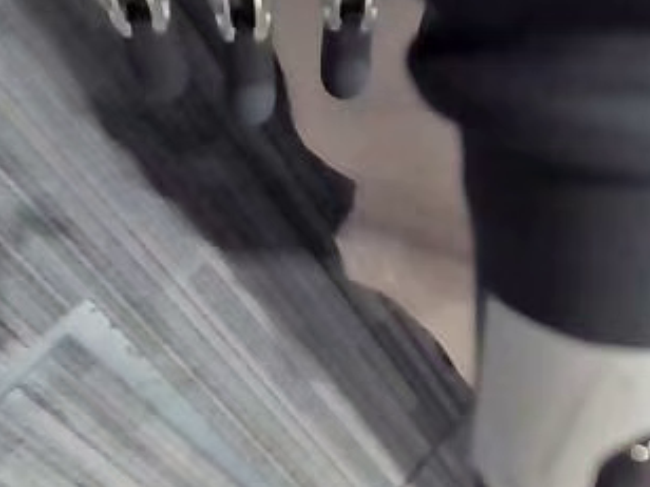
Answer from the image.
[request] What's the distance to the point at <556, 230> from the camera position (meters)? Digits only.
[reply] 0.061
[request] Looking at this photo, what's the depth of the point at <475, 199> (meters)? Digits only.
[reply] 0.068
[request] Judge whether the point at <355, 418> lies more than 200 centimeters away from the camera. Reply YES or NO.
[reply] NO
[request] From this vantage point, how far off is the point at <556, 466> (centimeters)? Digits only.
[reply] 7.6
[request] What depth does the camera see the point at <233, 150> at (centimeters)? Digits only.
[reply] 67.5
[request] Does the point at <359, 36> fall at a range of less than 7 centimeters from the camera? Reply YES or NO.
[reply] NO
